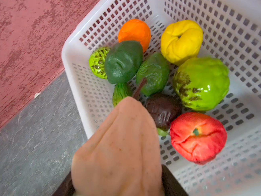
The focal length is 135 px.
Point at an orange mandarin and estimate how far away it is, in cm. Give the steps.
Pixel: (134, 32)
Edges: (121, 27), (150, 39)
Size in pixels = √((150 − 121)² + (39 − 27)²) = 31 px
Physical size ≈ 6.8 cm
Distance = focal length × physical size / size in pixels = 135 × 6.8 / 31 = 29.6 cm
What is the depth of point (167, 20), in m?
0.303
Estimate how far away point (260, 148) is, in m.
0.153
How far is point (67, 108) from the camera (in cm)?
40.5
